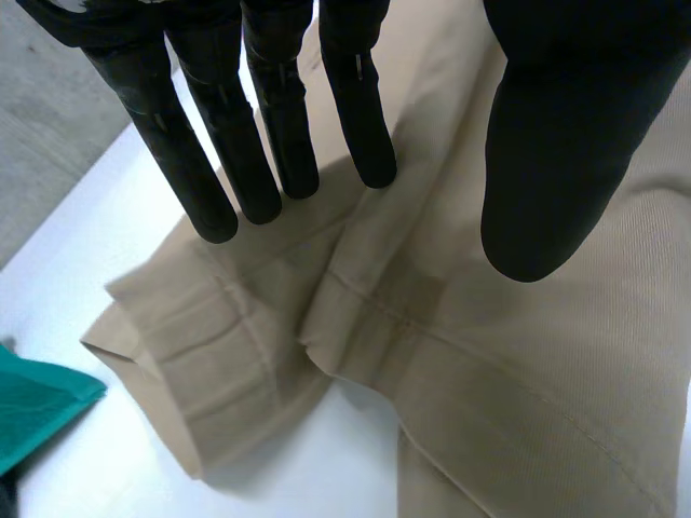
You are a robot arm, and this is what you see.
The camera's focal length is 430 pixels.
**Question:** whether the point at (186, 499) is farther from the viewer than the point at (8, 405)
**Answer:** No

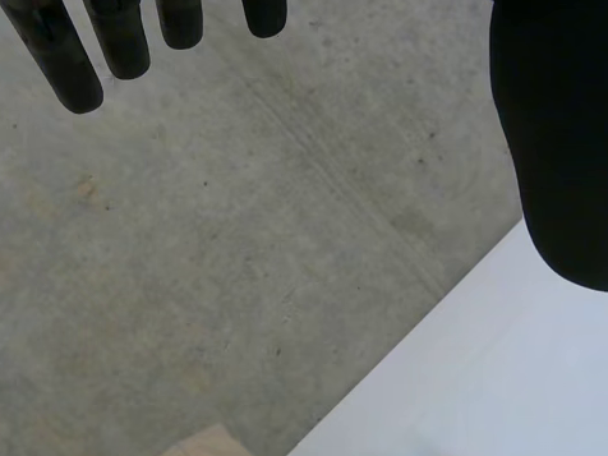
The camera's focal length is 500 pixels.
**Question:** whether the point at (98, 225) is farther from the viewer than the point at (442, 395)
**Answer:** Yes

